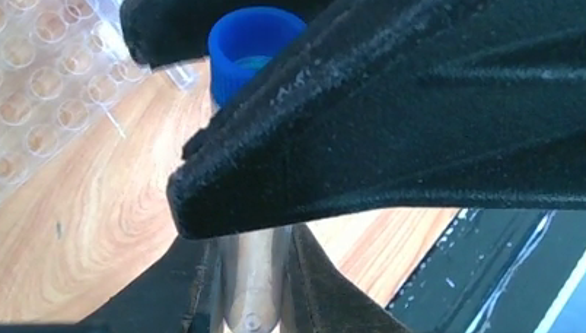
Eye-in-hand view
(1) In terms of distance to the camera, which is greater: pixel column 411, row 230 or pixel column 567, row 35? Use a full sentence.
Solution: Of the pair pixel column 411, row 230 and pixel column 567, row 35, the one farther out is pixel column 411, row 230.
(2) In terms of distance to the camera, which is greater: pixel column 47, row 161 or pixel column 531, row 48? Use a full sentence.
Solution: Of the pair pixel column 47, row 161 and pixel column 531, row 48, the one farther out is pixel column 47, row 161.
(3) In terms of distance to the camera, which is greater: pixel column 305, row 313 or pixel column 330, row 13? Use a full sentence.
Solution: Of the pair pixel column 305, row 313 and pixel column 330, row 13, the one farther out is pixel column 305, row 313.
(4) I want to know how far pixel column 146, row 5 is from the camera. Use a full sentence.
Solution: Measured from the camera, pixel column 146, row 5 is 3 inches away.
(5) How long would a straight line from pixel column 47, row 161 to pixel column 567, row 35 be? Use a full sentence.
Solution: Measured in 3D, the distance from pixel column 47, row 161 to pixel column 567, row 35 is 12 inches.
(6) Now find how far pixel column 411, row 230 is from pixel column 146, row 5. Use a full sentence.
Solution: A straight line from pixel column 146, row 5 to pixel column 411, row 230 would be 15 inches long.
